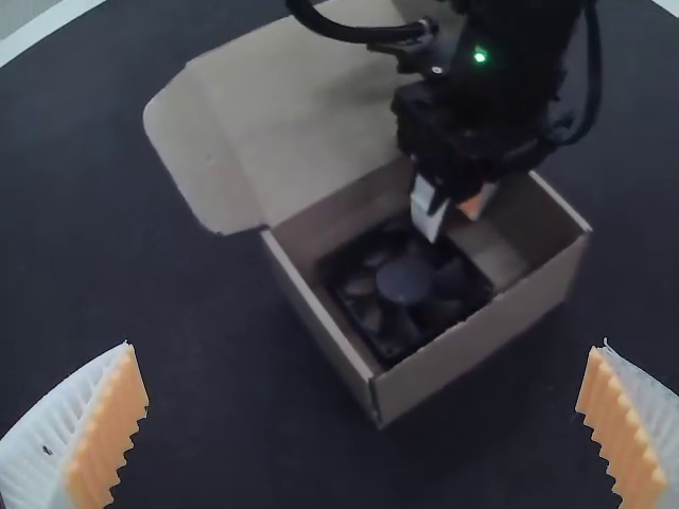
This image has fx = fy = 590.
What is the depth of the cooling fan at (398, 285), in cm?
43.2
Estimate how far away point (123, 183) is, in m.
0.54
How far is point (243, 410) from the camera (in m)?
0.40
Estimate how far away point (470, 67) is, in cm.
28.9
